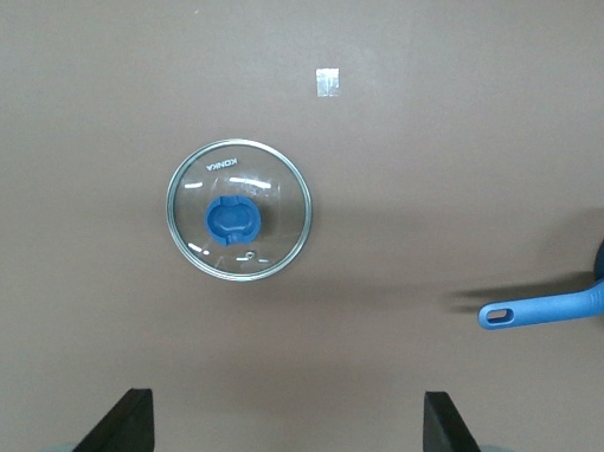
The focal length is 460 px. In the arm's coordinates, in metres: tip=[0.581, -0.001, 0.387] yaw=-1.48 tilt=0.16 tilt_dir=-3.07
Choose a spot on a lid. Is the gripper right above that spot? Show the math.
Lid: at (238, 198)
Spot straight below the gripper: (311, 197)
Error right in the picture ≈ -0.077 m
Error up in the picture ≈ 0.009 m
Picture right, in the arm's axes = (cos(yaw), sin(yaw)) = (cos(-1.48), sin(-1.48)) = (0.091, -0.996)
Picture up, in the arm's axes = (-sin(yaw), cos(yaw)) = (0.996, 0.091)
Move = error right × picture right + error up × picture up = -0.077 × (0.091, -0.996) + 0.009 × (0.996, 0.091) = (0.002, 0.078) m
Goal = tip + move = (0.581, -0.001) + (0.002, 0.078) = (0.583, 0.077) m
Distance to move = √(0.002² + 0.078²) = 0.078 m
Lined up (within 0.02 m)? 0.078 ≥ 0.02, so no
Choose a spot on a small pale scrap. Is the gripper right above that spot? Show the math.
Small pale scrap: at (328, 78)
Spot straight below the gripper: (311, 197)
Error right in the picture ≈ 0.022 m
Error up in the picture ≈ 0.135 m
Picture right, in the arm's axes = (cos(yaw), sin(yaw)) = (cos(-1.48), sin(-1.48)) = (0.091, -0.996)
Picture up, in the arm's axes = (-sin(yaw), cos(yaw)) = (0.996, 0.091)
Move = error right × picture right + error up × picture up = 0.022 × (0.091, -0.996) + 0.135 × (0.996, 0.091) = (0.136, -0.010) m
Goal = tip + move = (0.581, -0.001) + (0.136, -0.010) = (0.717, -0.011) m
Distance to move = √(0.136² + (-0.010)²) = 0.136 m
Lined up (within 0.02 m)? 0.136 ≥ 0.02, so no
